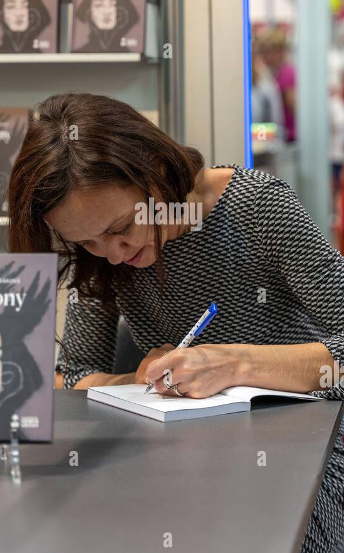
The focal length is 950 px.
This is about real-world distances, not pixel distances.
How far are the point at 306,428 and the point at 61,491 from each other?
1.42 feet

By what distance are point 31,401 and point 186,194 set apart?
0.68 meters

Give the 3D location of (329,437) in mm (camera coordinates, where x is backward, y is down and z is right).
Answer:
(-1399, 236, 231)

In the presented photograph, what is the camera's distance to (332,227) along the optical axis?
25.8 ft

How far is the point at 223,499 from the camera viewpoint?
1125 mm

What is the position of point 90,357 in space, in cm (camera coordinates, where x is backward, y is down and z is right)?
(-207, 18, -18)

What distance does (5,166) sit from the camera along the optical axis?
2900 millimetres

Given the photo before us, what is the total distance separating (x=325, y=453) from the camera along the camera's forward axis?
1.32 metres

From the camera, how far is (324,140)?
5495 mm

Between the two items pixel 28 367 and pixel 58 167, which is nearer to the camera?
pixel 28 367

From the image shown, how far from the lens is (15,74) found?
2995 mm

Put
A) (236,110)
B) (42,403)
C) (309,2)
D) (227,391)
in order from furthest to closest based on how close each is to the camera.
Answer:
1. (309,2)
2. (236,110)
3. (227,391)
4. (42,403)

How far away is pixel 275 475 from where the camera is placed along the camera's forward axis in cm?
122

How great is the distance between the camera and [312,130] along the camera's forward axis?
5.43m

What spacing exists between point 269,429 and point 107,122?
0.62m

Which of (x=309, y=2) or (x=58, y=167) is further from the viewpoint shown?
(x=309, y=2)

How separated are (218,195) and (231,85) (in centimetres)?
105

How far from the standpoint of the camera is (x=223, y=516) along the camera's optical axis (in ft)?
3.50

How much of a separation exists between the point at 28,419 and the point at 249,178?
82 cm

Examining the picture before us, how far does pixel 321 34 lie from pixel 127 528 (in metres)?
4.83

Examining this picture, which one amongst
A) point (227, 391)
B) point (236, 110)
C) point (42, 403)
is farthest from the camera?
point (236, 110)

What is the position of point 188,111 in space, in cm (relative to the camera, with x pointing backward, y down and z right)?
(-286, -50, 5)

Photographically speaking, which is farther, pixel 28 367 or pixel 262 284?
pixel 262 284
